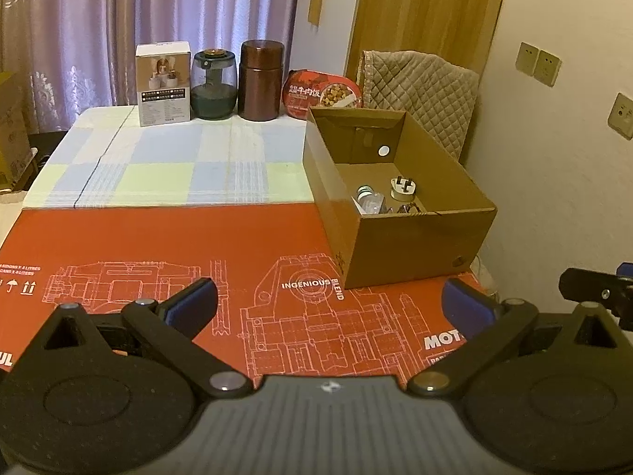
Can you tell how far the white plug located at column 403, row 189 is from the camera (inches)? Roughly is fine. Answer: Approx. 26 inches.
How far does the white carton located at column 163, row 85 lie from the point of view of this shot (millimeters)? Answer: Approx. 730 millimeters.
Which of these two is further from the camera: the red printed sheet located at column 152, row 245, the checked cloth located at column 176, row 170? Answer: The checked cloth.
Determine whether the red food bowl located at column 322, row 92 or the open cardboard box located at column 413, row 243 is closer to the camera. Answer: The open cardboard box.
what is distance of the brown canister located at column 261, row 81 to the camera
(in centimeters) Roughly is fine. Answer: Approx. 82 centimeters.
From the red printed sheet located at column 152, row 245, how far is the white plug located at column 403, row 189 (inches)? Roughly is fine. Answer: Approx. 18 inches.
